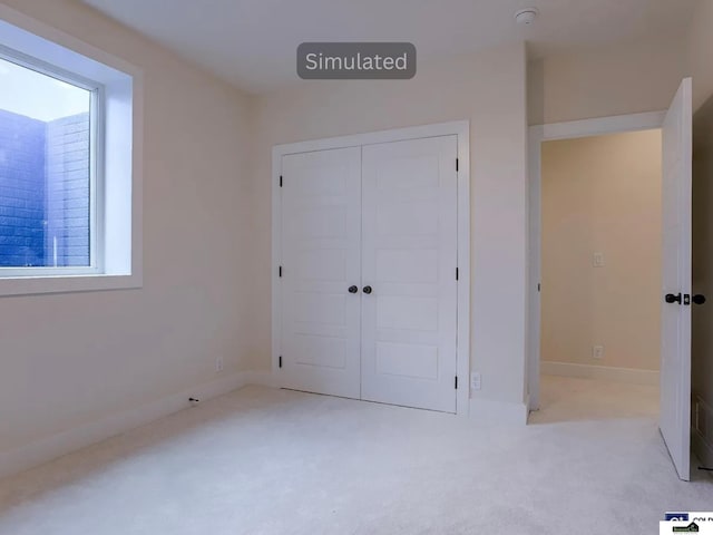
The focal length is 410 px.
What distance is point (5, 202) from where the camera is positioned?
227cm

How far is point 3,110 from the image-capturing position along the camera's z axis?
7.44ft

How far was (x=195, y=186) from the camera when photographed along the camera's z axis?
3.20 m

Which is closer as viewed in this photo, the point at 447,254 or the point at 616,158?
the point at 447,254

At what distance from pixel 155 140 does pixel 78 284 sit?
1112 mm

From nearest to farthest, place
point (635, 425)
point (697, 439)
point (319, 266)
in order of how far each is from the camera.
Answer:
point (697, 439)
point (635, 425)
point (319, 266)

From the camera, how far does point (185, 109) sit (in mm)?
3100

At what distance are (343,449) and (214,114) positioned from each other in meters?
2.74

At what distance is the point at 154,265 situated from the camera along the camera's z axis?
2.86 metres

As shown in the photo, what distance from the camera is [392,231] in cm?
317

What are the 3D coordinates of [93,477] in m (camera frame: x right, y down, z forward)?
(-1.30, 1.04, 2.03)

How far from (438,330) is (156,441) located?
6.46 feet

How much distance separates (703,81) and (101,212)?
3.70 metres

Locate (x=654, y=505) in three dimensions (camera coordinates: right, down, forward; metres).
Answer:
(1.29, 1.03, 1.79)

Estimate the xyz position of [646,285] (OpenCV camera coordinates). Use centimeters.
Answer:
(268, 17, 380)

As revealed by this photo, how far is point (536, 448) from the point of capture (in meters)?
2.37

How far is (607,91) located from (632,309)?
2.07m

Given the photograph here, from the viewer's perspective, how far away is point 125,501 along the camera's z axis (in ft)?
5.98

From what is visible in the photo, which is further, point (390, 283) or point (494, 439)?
point (390, 283)

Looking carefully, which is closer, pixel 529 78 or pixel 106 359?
pixel 106 359

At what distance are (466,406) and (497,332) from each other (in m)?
0.57

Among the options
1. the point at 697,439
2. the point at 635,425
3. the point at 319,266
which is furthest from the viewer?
the point at 319,266

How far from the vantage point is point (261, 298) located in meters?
3.74
